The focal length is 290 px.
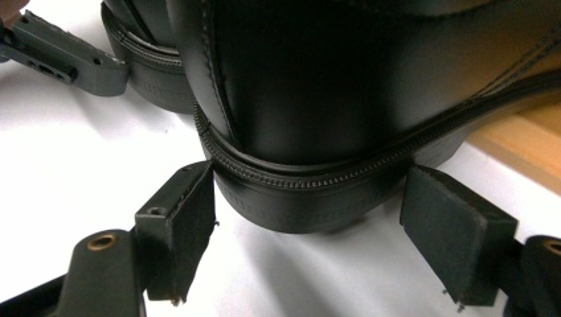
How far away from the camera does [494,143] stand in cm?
12.9

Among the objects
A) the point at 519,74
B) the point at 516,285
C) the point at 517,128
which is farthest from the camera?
the point at 517,128

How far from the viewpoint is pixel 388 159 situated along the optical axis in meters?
0.079

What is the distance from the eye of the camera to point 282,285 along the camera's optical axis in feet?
0.393

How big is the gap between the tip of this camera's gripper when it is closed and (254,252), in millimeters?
44

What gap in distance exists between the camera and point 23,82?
8.58 inches

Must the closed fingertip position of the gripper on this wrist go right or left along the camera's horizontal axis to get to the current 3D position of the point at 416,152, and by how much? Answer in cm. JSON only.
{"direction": "right", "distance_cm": 3.1}

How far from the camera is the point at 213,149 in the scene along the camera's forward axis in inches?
3.44

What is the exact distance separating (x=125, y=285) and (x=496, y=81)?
0.331 feet

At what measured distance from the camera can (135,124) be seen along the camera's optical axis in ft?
0.587

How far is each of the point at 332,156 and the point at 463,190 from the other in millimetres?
35

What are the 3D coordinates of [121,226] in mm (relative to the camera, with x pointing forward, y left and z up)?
(145, 80, -35)

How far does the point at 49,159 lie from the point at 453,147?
0.707ft

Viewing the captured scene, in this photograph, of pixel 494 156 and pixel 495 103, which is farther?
pixel 494 156

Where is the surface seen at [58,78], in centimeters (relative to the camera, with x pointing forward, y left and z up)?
(12.1, 9.4, 3.4)

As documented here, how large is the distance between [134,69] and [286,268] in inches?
4.46

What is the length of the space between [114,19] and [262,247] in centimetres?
12.0

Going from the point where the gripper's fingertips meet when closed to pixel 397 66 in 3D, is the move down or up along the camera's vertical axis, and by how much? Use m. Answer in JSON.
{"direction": "up", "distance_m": 0.028}

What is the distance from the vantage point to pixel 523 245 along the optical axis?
63mm

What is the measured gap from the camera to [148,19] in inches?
4.47

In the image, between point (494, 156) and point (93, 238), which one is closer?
point (93, 238)

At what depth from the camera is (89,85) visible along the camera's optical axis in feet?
0.420

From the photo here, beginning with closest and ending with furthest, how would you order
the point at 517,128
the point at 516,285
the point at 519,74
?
the point at 516,285 → the point at 519,74 → the point at 517,128

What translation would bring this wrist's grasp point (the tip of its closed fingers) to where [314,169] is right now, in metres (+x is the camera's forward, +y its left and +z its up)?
(-0.035, 0.000, 0.003)

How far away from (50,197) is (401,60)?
0.619 feet

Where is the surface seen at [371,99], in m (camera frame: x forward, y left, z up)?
(0.073, -0.023, 0.015)

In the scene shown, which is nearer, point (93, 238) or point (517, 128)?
point (93, 238)
